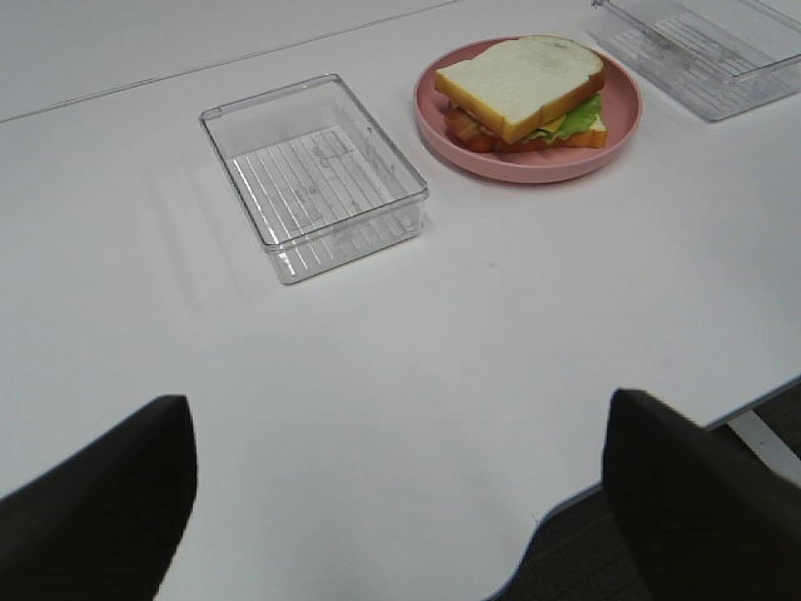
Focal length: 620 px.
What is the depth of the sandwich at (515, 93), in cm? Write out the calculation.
True size ≈ 13.4 cm
Opposite edges: (449, 97), (600, 89)
Apparent size = √((600 - 449)² + (97 - 89)²) = 151 px
Distance from the camera = focal length · true size / apparent size = 620 · 13.4 / 151 = 55.0 cm
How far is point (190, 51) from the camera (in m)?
0.709
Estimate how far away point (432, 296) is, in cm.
46.0
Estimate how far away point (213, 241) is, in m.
0.508
